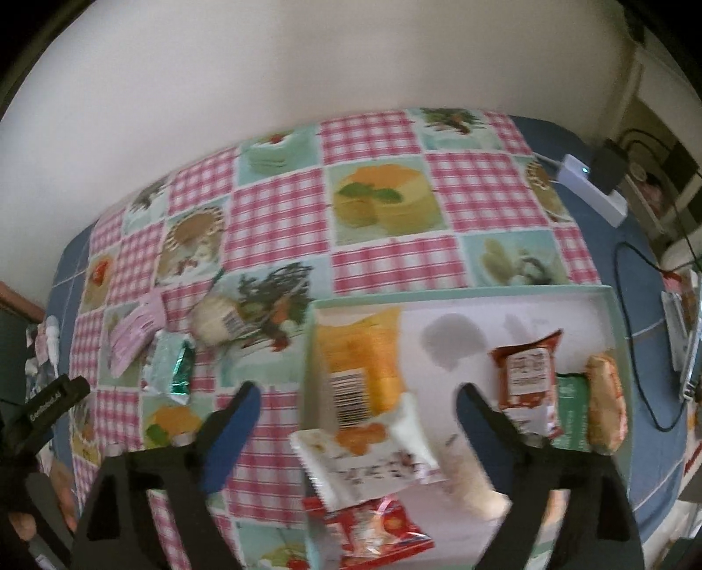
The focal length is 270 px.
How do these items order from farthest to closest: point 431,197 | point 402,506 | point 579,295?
point 431,197 > point 579,295 > point 402,506

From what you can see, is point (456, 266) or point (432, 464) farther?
point (456, 266)

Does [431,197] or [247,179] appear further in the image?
[247,179]

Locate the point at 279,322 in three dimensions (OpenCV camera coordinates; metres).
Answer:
(-0.070, 0.013, 0.239)

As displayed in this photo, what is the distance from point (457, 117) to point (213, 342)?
1.369 ft

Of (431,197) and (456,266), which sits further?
(431,197)

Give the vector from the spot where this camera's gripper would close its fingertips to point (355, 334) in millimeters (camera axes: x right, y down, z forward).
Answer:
(-1, -19, 53)

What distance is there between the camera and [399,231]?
255 mm

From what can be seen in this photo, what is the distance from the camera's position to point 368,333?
0.182 m

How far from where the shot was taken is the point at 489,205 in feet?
0.836

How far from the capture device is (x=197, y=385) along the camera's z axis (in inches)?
8.95

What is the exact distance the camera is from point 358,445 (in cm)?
13.9

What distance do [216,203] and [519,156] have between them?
41.2cm

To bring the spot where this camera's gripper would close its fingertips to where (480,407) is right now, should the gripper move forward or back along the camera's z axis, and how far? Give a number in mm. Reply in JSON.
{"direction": "back", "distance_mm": 46}

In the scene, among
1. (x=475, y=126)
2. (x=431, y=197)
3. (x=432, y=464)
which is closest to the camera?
(x=432, y=464)

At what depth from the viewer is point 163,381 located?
0.204 m

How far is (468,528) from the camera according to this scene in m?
0.152

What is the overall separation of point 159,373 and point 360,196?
277 millimetres

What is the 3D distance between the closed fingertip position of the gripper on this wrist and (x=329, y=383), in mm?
50

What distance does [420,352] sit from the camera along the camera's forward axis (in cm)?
21.1

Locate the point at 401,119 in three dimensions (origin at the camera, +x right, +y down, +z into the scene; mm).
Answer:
(62, -257, 298)

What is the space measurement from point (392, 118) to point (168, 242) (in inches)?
13.85

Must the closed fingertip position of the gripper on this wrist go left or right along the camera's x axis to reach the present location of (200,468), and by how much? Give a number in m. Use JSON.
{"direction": "left", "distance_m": 0.046}

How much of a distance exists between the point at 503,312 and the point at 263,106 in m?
0.413

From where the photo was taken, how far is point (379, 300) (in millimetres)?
206

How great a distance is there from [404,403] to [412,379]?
63 millimetres

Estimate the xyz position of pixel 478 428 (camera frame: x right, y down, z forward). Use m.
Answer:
(0.043, 0.042, 0.081)
